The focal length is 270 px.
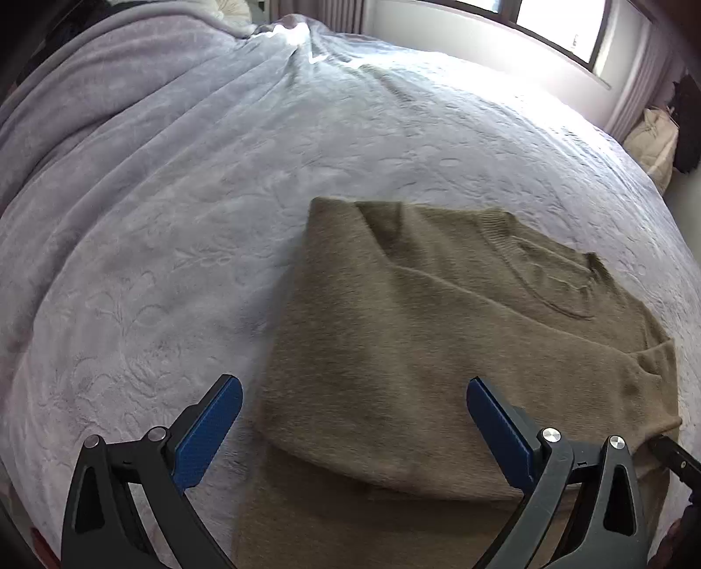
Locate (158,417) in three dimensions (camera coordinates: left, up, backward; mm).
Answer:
(114, -71, -117)

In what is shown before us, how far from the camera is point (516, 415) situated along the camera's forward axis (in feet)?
0.23

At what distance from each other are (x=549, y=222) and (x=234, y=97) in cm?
47.7

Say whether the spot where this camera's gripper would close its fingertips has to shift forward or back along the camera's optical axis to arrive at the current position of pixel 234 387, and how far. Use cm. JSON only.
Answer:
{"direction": "back", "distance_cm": 3.4}

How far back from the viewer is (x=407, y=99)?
374mm

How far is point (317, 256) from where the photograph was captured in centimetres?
16.0

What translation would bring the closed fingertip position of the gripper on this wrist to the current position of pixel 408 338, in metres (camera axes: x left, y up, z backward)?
(-0.030, 0.013, -0.010)

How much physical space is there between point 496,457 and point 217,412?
0.324ft

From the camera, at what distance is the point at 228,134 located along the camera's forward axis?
274 millimetres

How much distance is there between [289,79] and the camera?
39.7 centimetres

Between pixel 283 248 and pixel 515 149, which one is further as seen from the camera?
pixel 515 149

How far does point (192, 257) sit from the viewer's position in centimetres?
17.6

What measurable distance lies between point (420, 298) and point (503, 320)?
2.30 inches

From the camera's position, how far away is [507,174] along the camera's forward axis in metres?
0.27

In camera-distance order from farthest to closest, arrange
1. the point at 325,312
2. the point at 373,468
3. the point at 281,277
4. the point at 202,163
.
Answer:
the point at 202,163 > the point at 281,277 > the point at 325,312 > the point at 373,468

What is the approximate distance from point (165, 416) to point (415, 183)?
0.28 meters

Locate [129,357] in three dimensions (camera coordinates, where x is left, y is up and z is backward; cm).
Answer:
(14.7, -4.0, -13.1)

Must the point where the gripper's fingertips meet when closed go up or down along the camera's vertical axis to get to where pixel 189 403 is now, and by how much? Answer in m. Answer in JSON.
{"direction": "down", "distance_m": 0.026}

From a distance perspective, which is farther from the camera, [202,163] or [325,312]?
[202,163]

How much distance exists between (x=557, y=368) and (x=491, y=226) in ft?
0.43

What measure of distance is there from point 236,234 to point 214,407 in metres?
0.15

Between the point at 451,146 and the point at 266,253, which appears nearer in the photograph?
the point at 266,253

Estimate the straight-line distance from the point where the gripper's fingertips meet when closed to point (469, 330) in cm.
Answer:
7.2

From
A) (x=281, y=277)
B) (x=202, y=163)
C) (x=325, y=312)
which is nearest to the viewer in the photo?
(x=325, y=312)

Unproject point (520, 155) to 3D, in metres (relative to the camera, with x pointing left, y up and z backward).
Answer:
(-0.249, 0.210, -0.302)

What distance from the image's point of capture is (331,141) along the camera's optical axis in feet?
0.90

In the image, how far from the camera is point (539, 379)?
0.13 m
